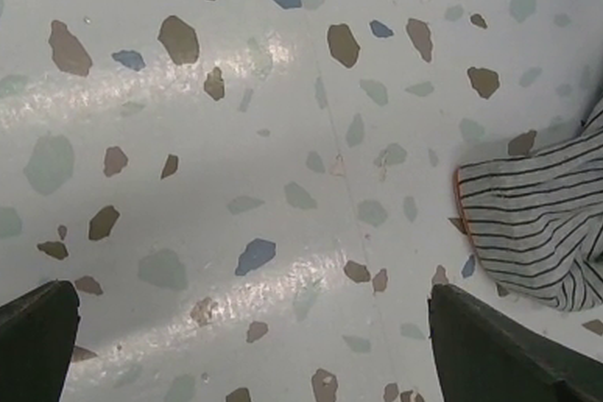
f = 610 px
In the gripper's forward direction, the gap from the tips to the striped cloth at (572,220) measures 10 centimeters.
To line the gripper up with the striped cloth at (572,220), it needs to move 14 centimeters to the right.
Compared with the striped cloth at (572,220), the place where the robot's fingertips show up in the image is lower.
